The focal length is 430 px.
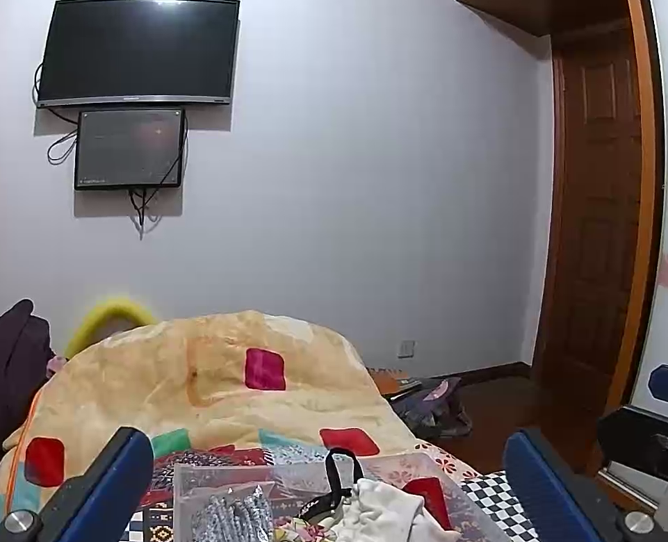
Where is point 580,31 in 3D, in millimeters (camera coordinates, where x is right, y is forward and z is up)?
(1357, 1821, 1371)

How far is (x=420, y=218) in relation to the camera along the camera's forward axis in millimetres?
1924

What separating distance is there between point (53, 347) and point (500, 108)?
7.739ft

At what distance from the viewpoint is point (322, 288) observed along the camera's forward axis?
1.79 m

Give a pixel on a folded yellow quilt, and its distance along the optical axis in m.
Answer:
(226, 376), 0.786 m

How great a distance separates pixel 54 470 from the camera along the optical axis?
1.705 feet

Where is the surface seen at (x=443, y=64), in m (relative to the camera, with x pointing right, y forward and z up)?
(0.525, 1.852, 1.005)

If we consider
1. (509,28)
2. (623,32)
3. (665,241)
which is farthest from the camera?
(509,28)

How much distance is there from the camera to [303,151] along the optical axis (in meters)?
1.66

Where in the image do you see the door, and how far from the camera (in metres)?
[594, 251], 1.877 metres

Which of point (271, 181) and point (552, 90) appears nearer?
point (271, 181)

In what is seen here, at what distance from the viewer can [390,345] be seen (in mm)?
1968

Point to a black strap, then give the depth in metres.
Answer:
(340, 473), 0.381 metres

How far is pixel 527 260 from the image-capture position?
88.82 inches

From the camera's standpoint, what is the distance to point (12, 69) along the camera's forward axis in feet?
3.75

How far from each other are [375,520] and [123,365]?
25.02 inches

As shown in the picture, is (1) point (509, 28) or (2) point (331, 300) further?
(1) point (509, 28)

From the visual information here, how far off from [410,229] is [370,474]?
1.58m

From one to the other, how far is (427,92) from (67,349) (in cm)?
188.6

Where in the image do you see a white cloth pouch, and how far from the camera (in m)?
[386, 522], 0.287 m

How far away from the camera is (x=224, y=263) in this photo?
5.280ft
